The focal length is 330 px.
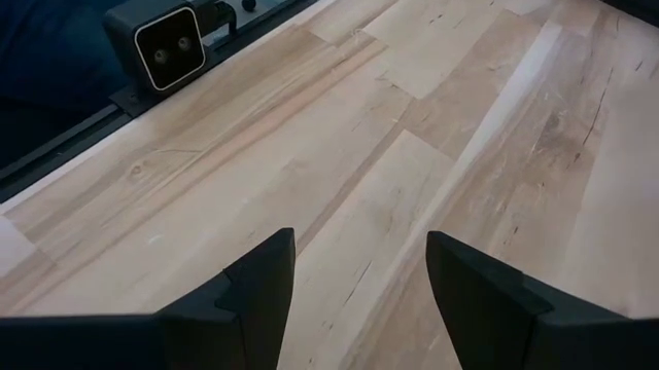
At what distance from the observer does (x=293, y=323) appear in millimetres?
169

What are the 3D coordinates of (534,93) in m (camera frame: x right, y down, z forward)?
(0.177, -0.081, 0.289)

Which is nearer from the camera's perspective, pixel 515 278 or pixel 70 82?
pixel 515 278

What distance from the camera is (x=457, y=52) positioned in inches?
11.88

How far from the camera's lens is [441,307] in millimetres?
94

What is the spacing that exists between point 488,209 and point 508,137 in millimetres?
72

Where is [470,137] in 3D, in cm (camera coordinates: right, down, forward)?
(10.4, -3.7, 25.2)

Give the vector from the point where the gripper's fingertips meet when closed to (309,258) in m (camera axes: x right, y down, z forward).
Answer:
(-0.023, 0.022, 0.078)

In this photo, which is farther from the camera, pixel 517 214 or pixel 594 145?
pixel 594 145

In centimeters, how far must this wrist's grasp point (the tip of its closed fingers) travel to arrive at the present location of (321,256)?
8.4

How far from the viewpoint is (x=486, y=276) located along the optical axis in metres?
0.07

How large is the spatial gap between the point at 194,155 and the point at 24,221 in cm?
9.1

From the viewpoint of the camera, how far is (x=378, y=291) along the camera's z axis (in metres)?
0.18

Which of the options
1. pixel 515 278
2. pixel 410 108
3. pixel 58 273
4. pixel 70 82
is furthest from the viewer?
pixel 70 82

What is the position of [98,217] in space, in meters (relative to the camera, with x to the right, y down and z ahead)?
(-0.128, 0.017, 0.181)

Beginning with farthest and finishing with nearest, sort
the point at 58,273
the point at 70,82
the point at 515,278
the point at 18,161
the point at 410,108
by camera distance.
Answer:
1. the point at 70,82
2. the point at 410,108
3. the point at 18,161
4. the point at 58,273
5. the point at 515,278

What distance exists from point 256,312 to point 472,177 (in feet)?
0.67

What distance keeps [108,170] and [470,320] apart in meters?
0.21

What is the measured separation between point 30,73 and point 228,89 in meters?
0.50

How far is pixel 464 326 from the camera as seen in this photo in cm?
8.1

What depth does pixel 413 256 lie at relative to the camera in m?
0.20

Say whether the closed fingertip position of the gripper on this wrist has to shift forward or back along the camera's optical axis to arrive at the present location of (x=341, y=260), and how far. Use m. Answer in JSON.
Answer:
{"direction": "forward", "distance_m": 0.080}

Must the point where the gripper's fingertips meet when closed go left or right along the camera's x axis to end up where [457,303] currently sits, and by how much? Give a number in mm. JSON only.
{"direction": "right", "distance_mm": 21}

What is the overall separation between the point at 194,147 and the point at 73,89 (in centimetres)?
50.0

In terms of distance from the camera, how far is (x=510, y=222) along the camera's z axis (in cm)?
21.8

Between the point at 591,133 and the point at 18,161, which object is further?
the point at 591,133

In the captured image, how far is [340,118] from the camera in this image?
0.24m
